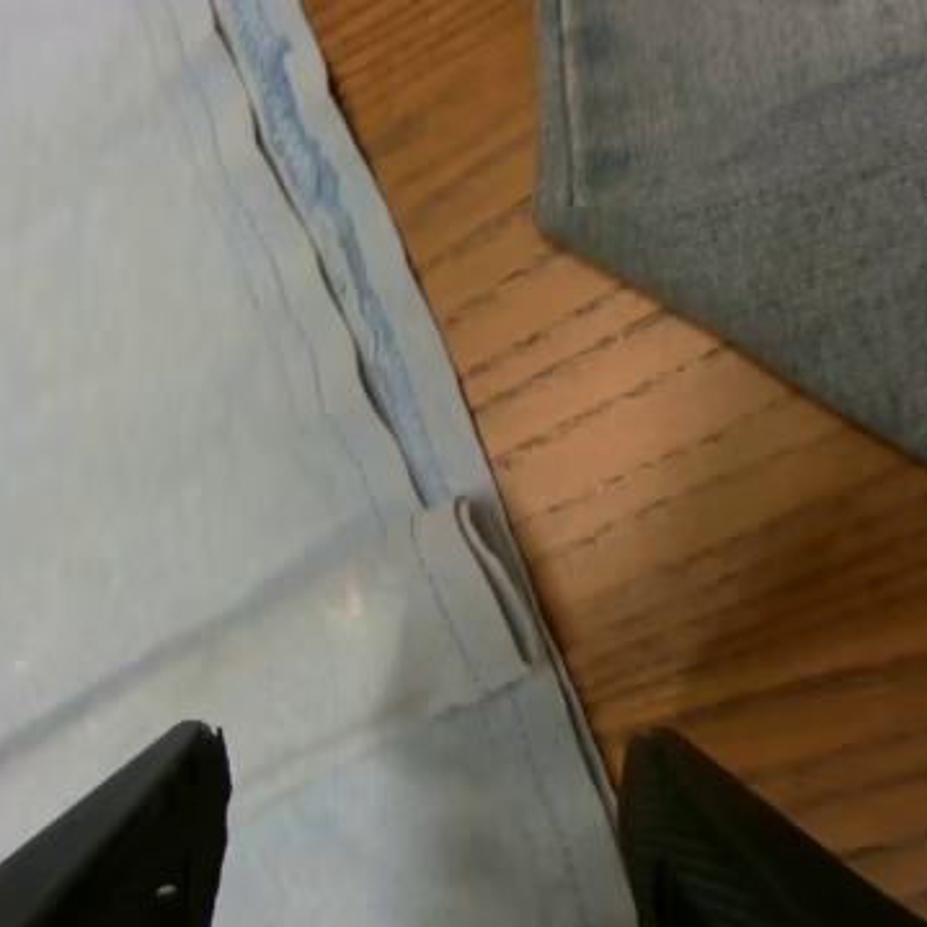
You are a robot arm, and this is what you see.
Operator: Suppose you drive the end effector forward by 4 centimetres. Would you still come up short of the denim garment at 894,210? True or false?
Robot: true
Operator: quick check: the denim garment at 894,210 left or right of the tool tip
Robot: right
